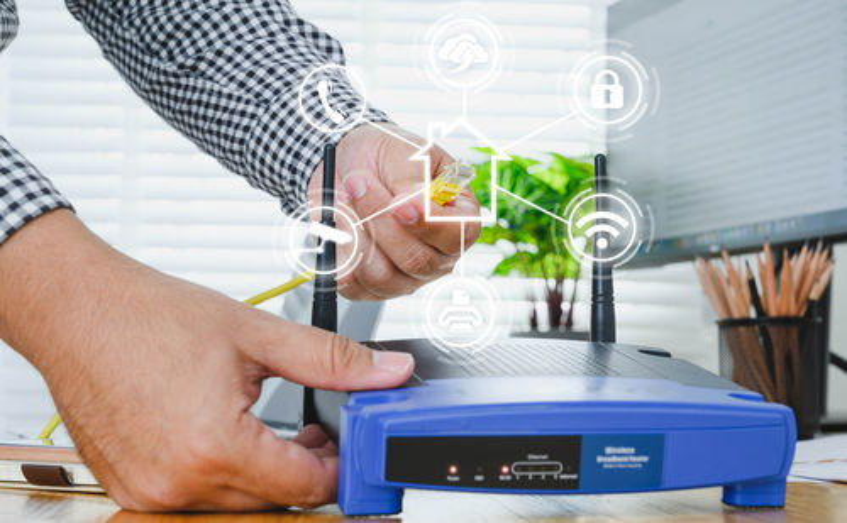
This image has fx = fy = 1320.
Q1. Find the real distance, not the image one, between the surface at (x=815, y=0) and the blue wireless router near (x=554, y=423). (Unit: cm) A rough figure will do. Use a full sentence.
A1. As the crow flies, the surface at (x=815, y=0) to the blue wireless router near (x=554, y=423) is 62 cm.

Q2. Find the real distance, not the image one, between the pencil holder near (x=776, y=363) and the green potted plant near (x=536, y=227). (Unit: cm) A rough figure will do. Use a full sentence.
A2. As the crow flies, the pencil holder near (x=776, y=363) to the green potted plant near (x=536, y=227) is 40 cm.

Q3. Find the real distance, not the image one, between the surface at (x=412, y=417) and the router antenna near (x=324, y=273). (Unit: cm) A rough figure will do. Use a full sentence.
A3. As the crow flies, the surface at (x=412, y=417) to the router antenna near (x=324, y=273) is 14 cm.

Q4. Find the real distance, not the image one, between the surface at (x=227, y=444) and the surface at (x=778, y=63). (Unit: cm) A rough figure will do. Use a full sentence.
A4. As the crow flies, the surface at (x=227, y=444) to the surface at (x=778, y=63) is 69 cm.

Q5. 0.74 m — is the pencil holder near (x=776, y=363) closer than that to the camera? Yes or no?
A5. No.

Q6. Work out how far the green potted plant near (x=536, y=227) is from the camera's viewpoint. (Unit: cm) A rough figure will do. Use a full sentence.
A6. Looking through the camera, the green potted plant near (x=536, y=227) is about 138 cm away.

